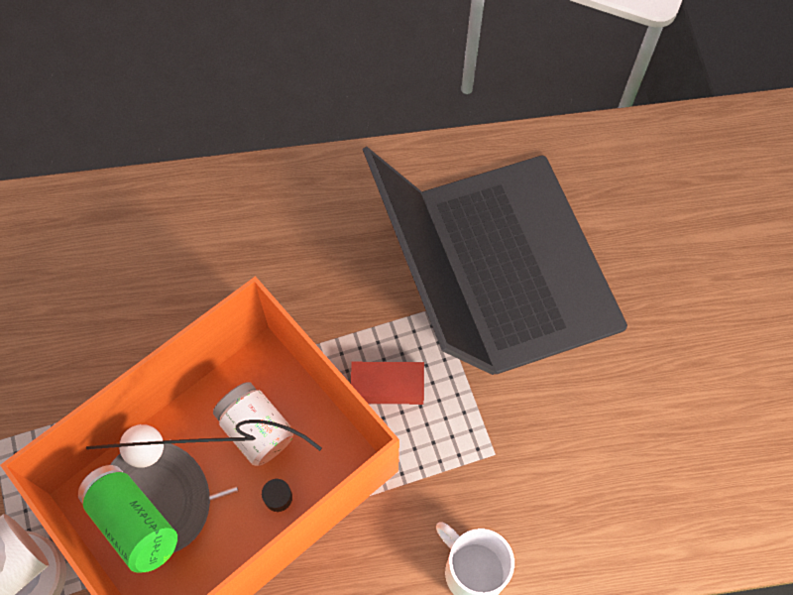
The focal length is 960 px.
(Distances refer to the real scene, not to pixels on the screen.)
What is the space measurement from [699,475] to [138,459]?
0.780 metres

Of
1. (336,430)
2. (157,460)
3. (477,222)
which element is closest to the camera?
(157,460)

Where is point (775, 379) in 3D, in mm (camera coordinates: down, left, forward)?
(122, -565, 1434)

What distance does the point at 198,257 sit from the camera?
150.8 centimetres

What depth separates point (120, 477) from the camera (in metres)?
1.212

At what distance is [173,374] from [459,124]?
1.239 m

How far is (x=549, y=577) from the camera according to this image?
131.6 cm

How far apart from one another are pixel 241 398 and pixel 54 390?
31.6 cm

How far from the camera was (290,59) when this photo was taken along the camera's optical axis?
2.438 m

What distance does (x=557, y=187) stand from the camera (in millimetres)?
1549

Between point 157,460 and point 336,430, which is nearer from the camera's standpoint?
point 157,460

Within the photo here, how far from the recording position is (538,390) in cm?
142.4

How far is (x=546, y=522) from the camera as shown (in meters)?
1.347

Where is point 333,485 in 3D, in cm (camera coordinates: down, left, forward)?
(26.6, 8.9, 136.2)

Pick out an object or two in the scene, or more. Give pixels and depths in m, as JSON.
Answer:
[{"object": "jar", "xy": [253, 408], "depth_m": 1.300}]

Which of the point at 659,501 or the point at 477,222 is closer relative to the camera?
the point at 659,501

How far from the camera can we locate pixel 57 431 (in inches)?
48.46

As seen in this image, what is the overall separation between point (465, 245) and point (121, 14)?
1.438 metres
